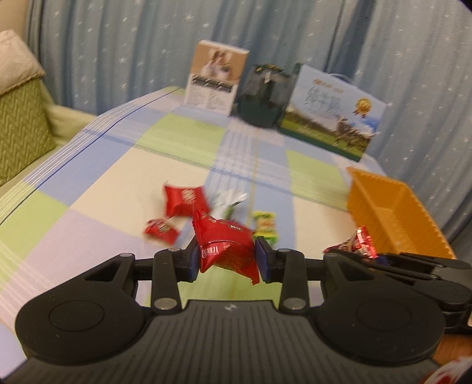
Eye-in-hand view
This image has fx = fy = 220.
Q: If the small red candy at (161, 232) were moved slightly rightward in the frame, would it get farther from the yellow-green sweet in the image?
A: No
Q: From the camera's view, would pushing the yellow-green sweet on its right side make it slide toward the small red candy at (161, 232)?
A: Yes
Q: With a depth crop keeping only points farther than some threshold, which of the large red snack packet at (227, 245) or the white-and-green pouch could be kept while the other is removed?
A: The white-and-green pouch
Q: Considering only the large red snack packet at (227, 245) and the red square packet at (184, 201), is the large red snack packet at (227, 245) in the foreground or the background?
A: The foreground
